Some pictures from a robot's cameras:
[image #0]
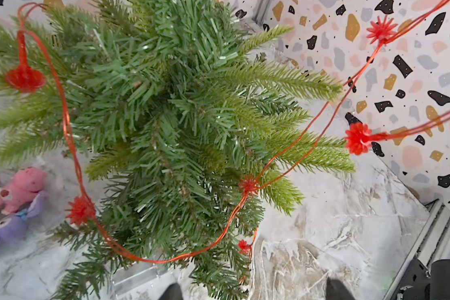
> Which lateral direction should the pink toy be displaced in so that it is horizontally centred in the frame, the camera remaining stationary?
Right
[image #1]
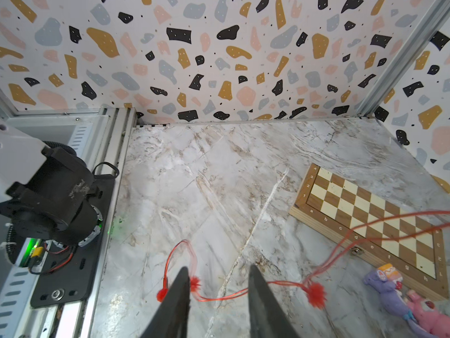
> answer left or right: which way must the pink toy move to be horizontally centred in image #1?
Left
